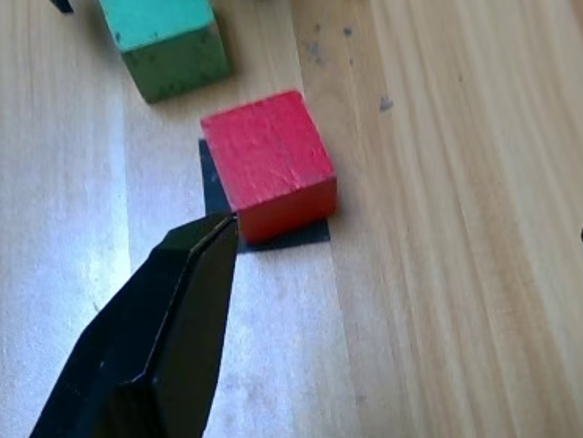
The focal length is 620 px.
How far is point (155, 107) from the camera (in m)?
0.27
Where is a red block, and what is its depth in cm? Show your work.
Pixel: (270, 160)
Endpoints: (251, 102), (296, 227)
Size in pixels = √((296 - 251)² + (227 - 102)²) = 133 px
True size ≈ 5.2 cm
Depth = focal length × true size / size in pixels = 620 × 5.2 / 133 = 24.2 cm
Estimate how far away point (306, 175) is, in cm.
22.4
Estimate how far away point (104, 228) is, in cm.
25.1
